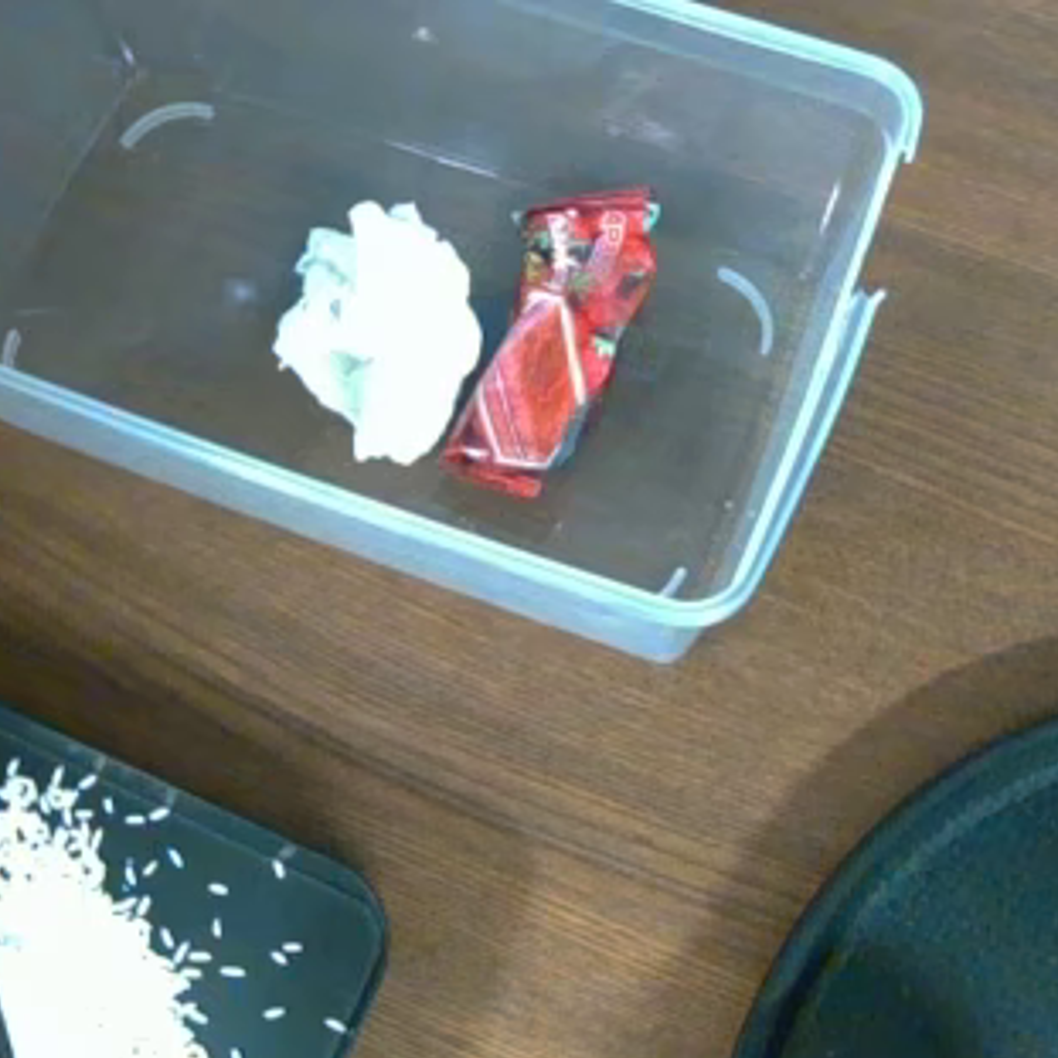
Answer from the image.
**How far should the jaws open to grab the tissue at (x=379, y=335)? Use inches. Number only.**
2.7

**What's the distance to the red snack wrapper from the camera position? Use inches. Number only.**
15.6

